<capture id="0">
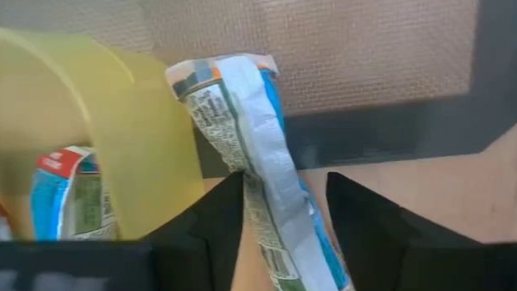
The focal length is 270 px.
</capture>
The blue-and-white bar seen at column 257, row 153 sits 9 cm from the camera.
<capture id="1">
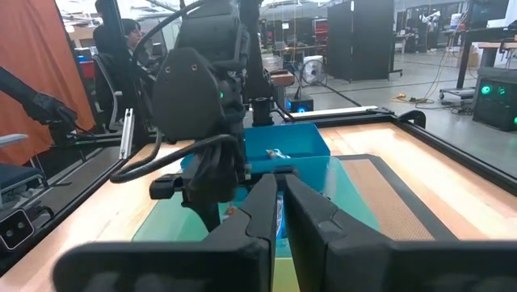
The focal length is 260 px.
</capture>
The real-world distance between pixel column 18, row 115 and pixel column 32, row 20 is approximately 100 cm.
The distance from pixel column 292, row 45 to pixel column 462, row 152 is 492 cm.
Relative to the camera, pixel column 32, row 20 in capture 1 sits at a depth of 250 cm.
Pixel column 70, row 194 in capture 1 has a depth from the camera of 52 cm.
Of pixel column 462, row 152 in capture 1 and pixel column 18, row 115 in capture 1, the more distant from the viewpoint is pixel column 18, row 115 in capture 1.
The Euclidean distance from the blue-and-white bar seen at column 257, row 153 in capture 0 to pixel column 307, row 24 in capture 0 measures 5 cm.
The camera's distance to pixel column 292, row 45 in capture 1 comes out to 502 cm.
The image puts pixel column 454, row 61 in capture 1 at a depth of 468 cm.
